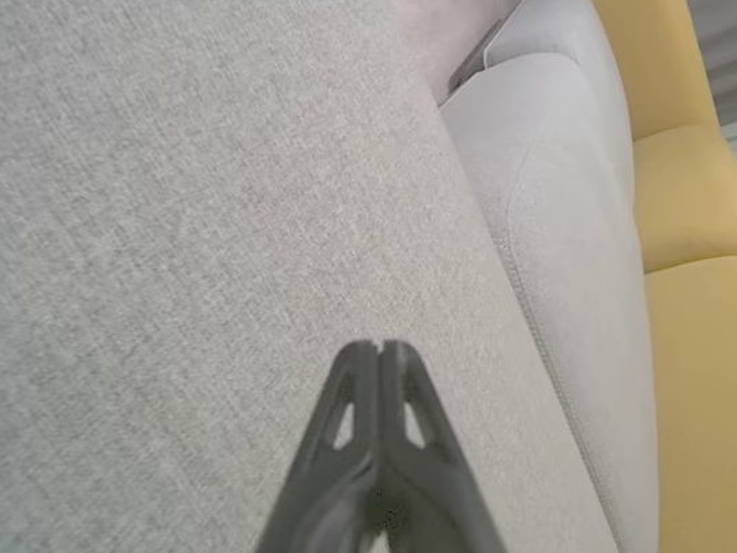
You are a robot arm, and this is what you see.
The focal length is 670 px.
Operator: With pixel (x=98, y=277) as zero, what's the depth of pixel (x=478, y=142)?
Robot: 27 inches.
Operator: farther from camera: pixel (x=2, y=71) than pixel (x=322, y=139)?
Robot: No.
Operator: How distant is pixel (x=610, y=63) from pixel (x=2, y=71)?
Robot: 92 inches.
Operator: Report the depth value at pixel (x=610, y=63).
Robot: 86 inches.
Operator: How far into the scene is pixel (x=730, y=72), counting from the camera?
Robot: 131 inches.
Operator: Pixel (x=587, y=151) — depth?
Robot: 42 inches.
